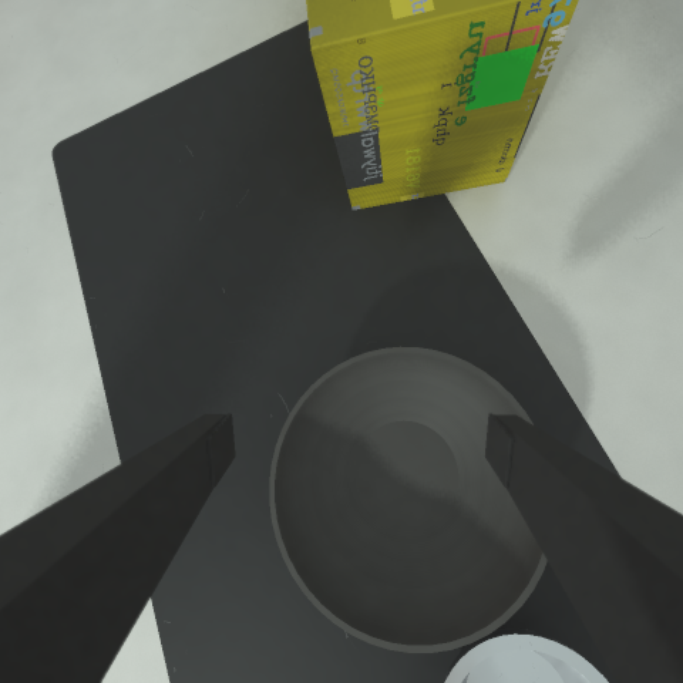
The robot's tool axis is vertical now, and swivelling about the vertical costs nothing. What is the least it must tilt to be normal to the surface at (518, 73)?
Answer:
90 deg
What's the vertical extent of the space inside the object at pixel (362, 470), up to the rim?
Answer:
0.030 m
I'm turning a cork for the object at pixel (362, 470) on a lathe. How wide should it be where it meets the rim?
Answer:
0.105 m
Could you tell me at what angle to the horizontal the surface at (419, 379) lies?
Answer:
42 deg
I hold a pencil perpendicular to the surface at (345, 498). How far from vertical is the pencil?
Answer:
26 deg
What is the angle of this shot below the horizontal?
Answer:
72 deg
